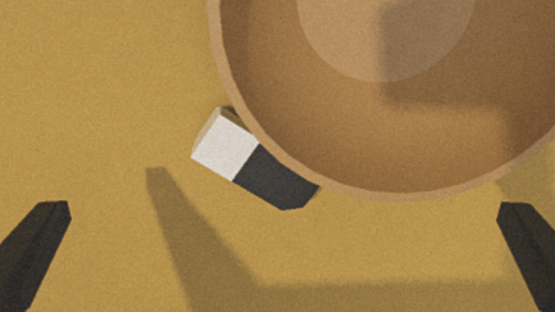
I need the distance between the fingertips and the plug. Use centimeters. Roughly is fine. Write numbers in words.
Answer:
four centimetres
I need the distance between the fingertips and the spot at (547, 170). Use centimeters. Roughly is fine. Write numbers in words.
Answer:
twelve centimetres
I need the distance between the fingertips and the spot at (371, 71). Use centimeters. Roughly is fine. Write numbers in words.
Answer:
six centimetres
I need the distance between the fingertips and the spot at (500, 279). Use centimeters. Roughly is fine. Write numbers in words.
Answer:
twelve centimetres
